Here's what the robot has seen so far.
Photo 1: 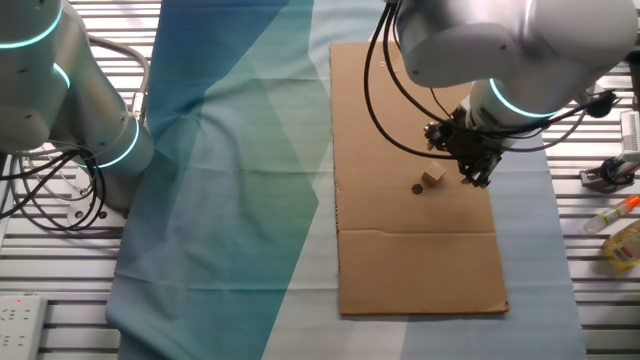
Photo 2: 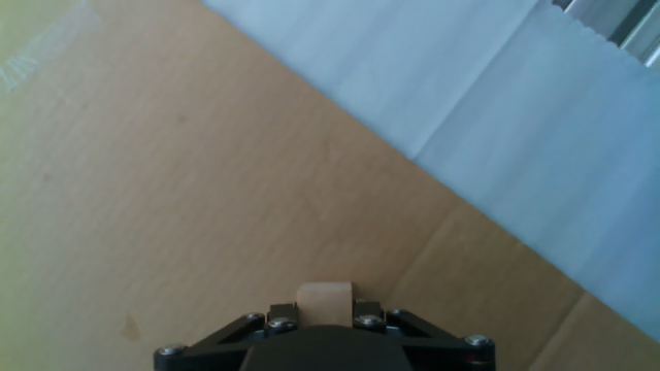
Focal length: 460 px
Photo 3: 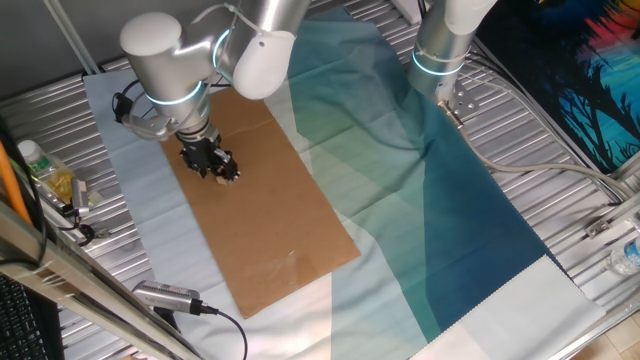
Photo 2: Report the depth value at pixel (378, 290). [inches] 8.3 in.
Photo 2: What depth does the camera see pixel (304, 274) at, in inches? 8.4 in.
